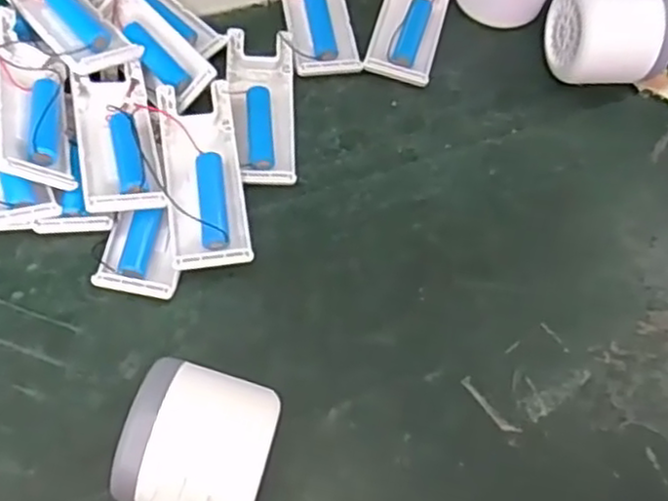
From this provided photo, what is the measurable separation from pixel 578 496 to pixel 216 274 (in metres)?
0.197

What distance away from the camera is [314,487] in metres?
0.315

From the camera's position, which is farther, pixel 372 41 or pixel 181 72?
pixel 372 41

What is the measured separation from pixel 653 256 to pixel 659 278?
0.012 metres

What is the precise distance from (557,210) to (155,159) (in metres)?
0.220

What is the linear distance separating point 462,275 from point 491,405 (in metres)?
0.068

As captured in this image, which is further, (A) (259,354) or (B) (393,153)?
(B) (393,153)

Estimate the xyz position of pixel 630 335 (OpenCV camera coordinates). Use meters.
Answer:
(0.149, 0.043, 0.369)

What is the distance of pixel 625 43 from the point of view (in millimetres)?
401

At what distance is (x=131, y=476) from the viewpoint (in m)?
0.257

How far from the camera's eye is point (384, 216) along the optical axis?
379 millimetres

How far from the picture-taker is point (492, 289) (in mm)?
370

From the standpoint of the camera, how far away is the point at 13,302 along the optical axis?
0.329 metres

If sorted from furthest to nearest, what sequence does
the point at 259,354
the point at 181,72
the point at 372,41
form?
the point at 372,41 → the point at 181,72 → the point at 259,354

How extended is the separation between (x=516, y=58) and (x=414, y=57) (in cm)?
7.0

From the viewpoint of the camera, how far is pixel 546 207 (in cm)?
39.4

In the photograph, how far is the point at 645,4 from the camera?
0.397 m

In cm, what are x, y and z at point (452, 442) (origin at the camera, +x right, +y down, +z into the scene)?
(5.4, 8.8, 33.2)

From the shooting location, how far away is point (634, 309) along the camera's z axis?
0.376m

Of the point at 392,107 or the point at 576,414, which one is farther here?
the point at 392,107

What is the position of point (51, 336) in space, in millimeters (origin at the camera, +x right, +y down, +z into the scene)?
(-135, 41, 325)

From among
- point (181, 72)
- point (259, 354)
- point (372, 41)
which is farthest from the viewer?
point (372, 41)

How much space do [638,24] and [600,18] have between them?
0.070 feet
